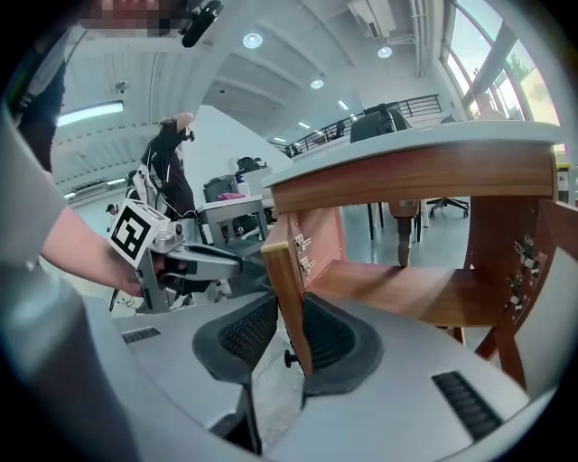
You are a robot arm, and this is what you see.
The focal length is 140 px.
1. Estimate the true distance between the spot at (284, 352) and the spot at (201, 133).
A. 4.01 meters
B. 7.09 meters
C. 2.27 meters
D. 12.54 meters
A.
2. nearer the camera? the spot at (322, 245) or the spot at (203, 133)
A. the spot at (322, 245)
B. the spot at (203, 133)
A.
3. Camera-to-spot at (340, 133) range?
A. 5.30 meters
B. 3.29 meters
A.
4. the depth at the spot at (284, 352)?
A. 0.19 meters
B. 0.33 meters
C. 0.55 meters
D. 0.94 meters
C.
5. What's the depth of the spot at (224, 142) in this frame?
A. 5.28 meters
B. 3.06 meters
B.
6. What's the distance to the spot at (201, 133) from the camera position?
A. 1.38 meters
B. 4.50 meters
C. 0.77 meters
D. 2.49 meters
D.
